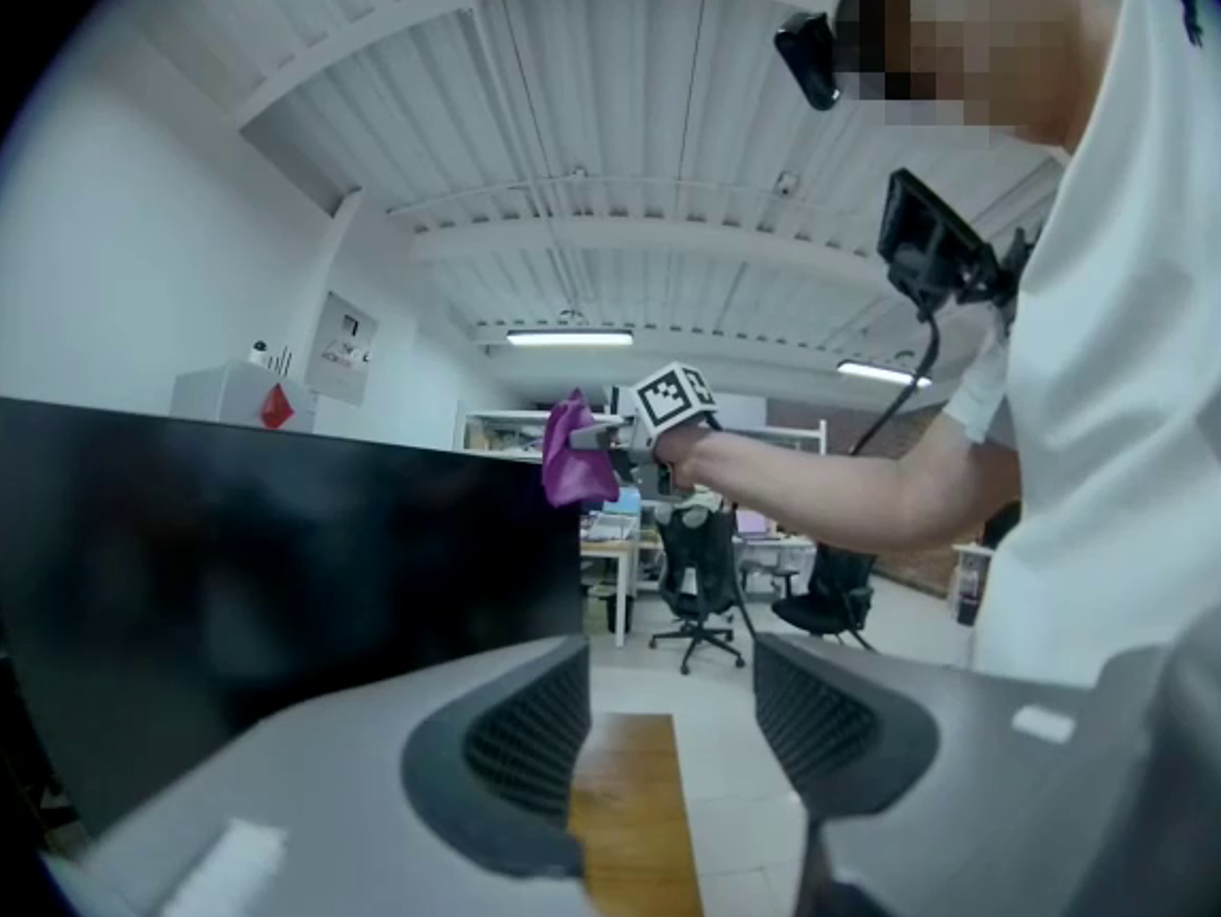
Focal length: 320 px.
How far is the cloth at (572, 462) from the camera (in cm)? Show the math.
Actual size: about 13.8 cm
Opposite edges: (554, 407), (587, 506)
Size in pixels = sqrt((587 - 554)^2 + (506 - 407)^2) = 104 px
Distance = focal length * actual size / size in pixels = 320 * 13.8 / 104 = 42.5 cm
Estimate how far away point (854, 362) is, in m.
2.586
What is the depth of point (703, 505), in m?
1.627
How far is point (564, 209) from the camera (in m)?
1.568
